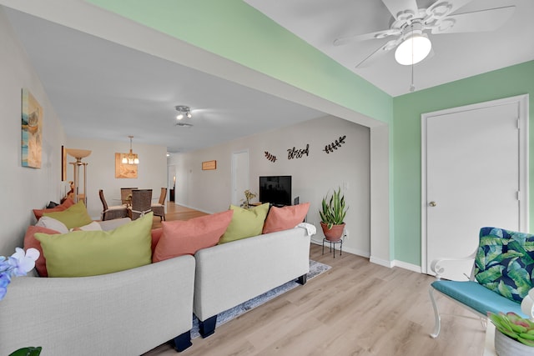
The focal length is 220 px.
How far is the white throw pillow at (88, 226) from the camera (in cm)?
217.6
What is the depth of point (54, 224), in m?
1.731
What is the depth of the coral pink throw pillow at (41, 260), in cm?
127.5
